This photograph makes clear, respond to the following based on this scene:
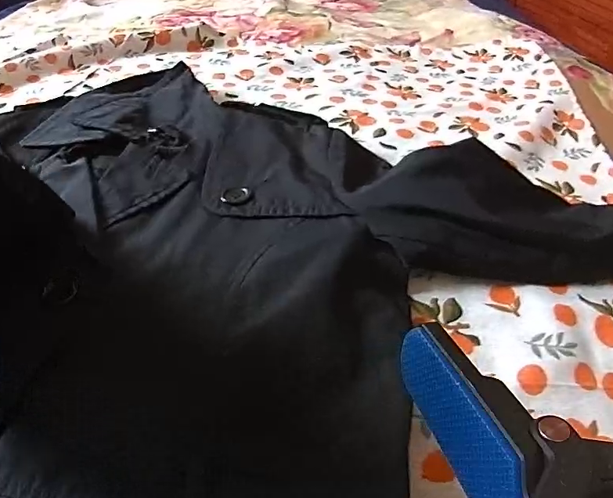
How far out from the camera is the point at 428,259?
29.0 cm

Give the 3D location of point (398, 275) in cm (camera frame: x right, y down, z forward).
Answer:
(5.3, 1.6, 28.0)

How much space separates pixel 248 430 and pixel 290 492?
1.32 inches

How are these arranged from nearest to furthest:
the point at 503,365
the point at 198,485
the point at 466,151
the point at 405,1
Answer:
the point at 198,485 → the point at 503,365 → the point at 466,151 → the point at 405,1

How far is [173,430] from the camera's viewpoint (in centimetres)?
19.1

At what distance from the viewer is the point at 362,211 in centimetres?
30.9

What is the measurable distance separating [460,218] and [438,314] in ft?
0.206

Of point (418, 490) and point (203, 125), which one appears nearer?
point (418, 490)

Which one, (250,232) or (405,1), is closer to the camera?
(250,232)

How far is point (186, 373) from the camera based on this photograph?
0.214 metres

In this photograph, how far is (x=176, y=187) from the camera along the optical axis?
0.345 meters

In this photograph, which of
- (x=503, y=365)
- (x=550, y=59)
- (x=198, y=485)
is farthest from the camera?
(x=550, y=59)

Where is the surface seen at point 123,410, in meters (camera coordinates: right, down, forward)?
(-0.076, 0.073, 0.195)

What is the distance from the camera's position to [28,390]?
7.64 inches

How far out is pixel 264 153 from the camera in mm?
375

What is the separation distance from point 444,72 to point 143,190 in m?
0.471

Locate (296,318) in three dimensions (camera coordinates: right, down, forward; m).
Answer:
(-0.004, 0.034, 0.239)

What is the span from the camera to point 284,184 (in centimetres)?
34.2

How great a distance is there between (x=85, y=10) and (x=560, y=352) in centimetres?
114.4

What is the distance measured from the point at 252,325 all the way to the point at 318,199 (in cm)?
11.7

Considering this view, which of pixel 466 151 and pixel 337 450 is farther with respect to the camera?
pixel 466 151

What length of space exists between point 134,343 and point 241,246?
9.3 centimetres

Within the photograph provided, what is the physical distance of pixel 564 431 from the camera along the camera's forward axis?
79 mm
